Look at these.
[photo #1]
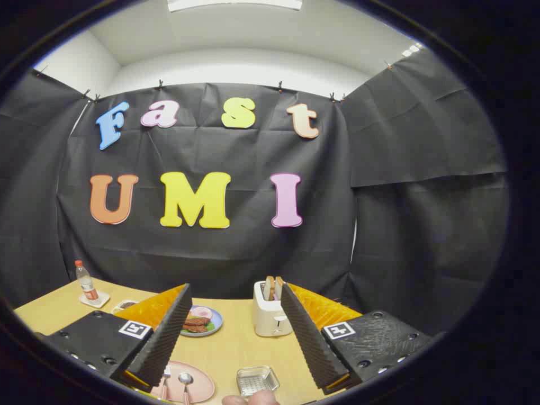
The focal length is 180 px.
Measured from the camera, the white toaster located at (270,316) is 40.3 cm away.
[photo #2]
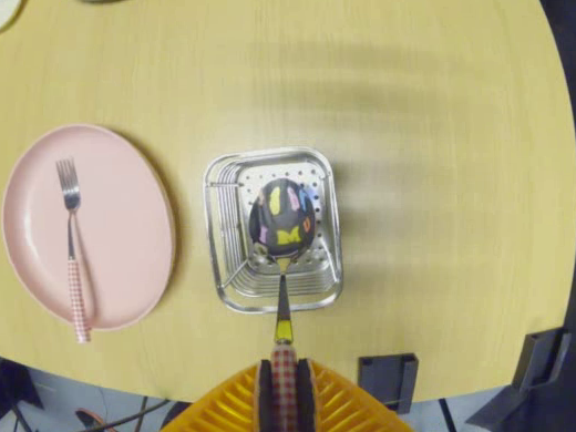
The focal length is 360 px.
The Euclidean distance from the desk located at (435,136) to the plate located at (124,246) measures 30.0 cm.
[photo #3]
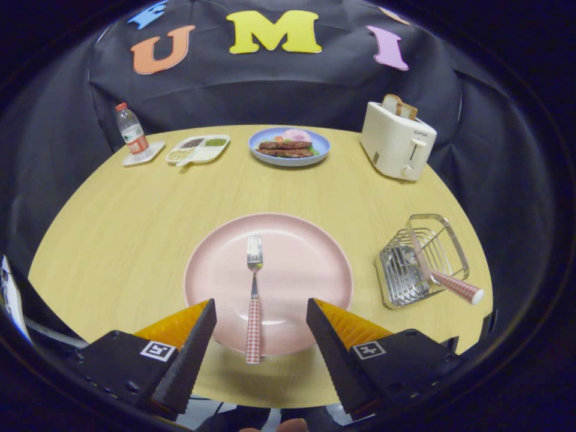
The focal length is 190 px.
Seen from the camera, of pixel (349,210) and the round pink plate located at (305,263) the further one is pixel (349,210).
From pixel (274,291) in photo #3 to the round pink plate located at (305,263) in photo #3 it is 5.6 cm.
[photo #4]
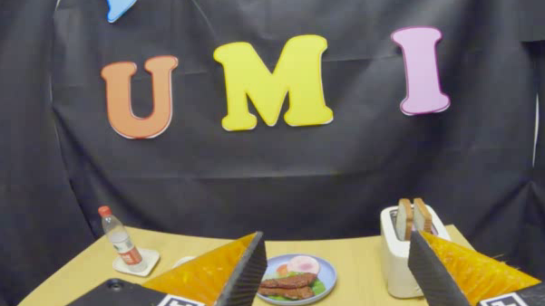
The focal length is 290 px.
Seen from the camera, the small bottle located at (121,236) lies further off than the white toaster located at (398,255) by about 19.9 cm.
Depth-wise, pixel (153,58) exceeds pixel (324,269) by 23.7 cm.
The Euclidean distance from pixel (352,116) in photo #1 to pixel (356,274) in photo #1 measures 102.6 cm.
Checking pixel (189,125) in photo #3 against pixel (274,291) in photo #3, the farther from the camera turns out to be pixel (189,125) in photo #3.
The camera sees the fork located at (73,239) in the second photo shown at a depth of 30.3 cm.
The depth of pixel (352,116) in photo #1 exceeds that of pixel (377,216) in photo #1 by 14.0 cm.
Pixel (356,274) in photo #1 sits 80.5 cm from the camera.
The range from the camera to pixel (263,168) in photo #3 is 40.6 cm.
